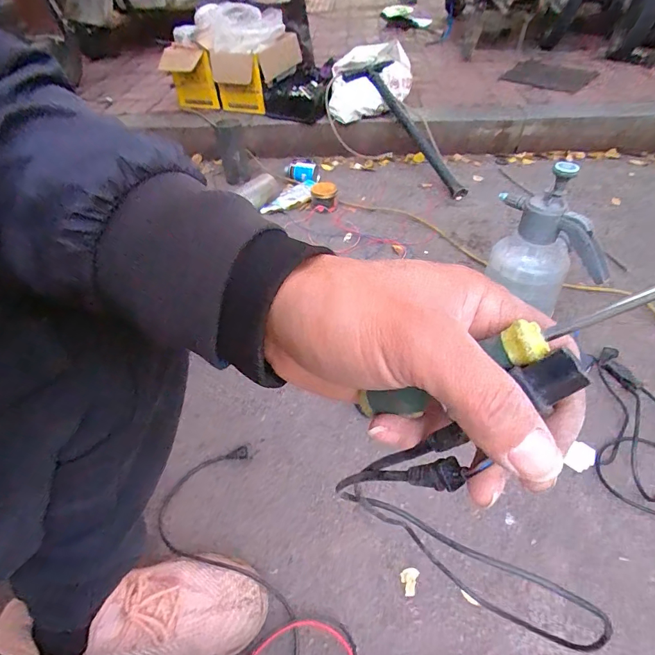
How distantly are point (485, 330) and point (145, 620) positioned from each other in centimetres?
48.7

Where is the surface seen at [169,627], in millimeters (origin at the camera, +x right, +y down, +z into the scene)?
(-172, 327, 441)

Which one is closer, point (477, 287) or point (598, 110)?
point (477, 287)

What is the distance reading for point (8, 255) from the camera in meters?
0.198

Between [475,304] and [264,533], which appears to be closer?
[475,304]

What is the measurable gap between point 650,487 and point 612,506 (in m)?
0.073

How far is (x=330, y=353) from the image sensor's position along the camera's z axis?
0.149 m

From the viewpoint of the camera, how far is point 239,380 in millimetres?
792

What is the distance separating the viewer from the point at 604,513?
22.84 inches

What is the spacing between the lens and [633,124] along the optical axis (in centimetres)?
143.3

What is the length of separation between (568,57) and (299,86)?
1183 mm

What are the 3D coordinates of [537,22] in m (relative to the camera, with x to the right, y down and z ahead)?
(0.997, -1.443, 1.897)

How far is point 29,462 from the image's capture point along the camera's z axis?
0.870 ft

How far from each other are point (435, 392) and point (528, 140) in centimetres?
170.0

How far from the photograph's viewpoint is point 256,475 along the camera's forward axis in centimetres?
65.2

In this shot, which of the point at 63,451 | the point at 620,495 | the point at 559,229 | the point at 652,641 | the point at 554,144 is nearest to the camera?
the point at 63,451

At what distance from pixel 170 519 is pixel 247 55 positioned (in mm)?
1394

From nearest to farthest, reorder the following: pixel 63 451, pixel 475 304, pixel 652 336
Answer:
pixel 475 304 < pixel 63 451 < pixel 652 336

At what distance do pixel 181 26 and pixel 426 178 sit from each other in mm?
934

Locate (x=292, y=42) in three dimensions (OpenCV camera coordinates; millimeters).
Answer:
(-132, -1080, 1541)

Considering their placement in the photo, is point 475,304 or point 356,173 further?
point 356,173

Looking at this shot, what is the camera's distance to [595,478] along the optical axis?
2.004 feet

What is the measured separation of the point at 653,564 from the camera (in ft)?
1.741
